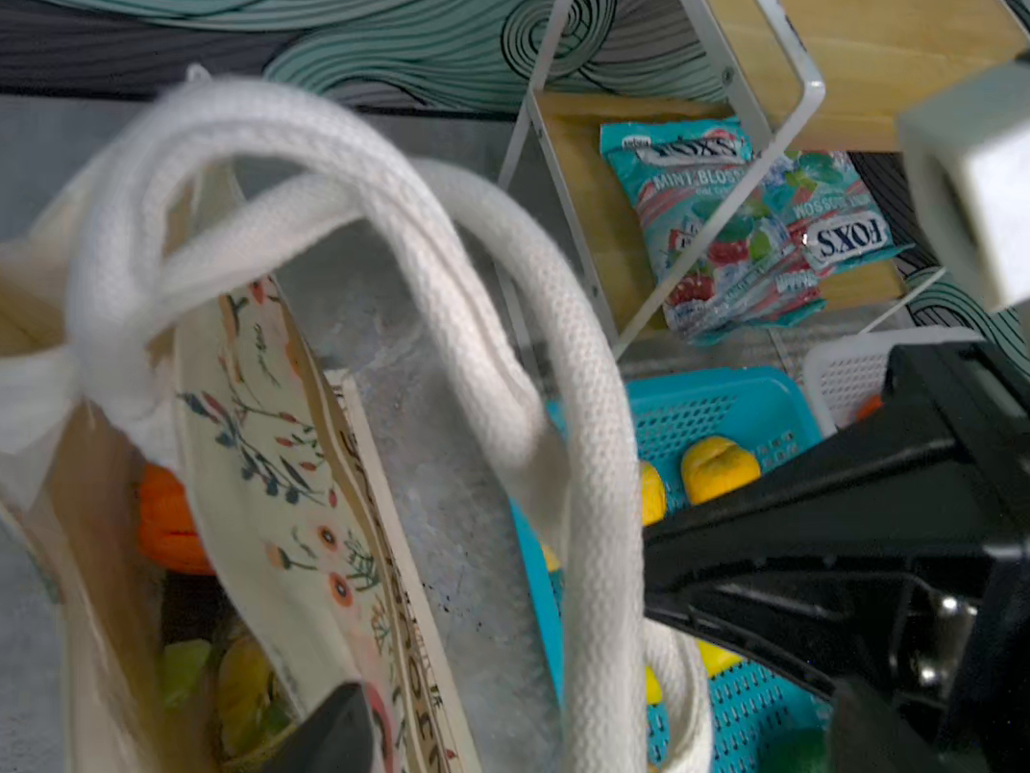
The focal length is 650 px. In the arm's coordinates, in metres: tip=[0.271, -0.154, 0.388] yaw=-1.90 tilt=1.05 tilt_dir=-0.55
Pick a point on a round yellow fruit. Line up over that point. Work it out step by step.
Round yellow fruit: pixel (721, 466)
Spot straight below the gripper: (368, 748)
Error right in the picture ≈ 0.237 m
Error up in the picture ≈ 0.178 m
Picture right, in the arm's axes = (cos(yaw), sin(yaw)) = (cos(-1.90), sin(-1.90)) = (-0.323, -0.946)
Picture up, in the arm's axes = (-sin(yaw), cos(yaw)) = (0.946, -0.323)
Move = error right * picture right + error up * picture up = 0.237 * (-0.323, -0.946) + 0.178 * (0.946, -0.323) = (0.092, -0.282) m
Target = tip + move = (0.271, -0.154) + (0.092, -0.282) = (0.363, -0.436) m
Distance to move = sqrt(0.092^2 + (-0.282)^2) = 0.297 m
Lined up before moving (within 0.02 m)? 0.297 >= 0.02, so no
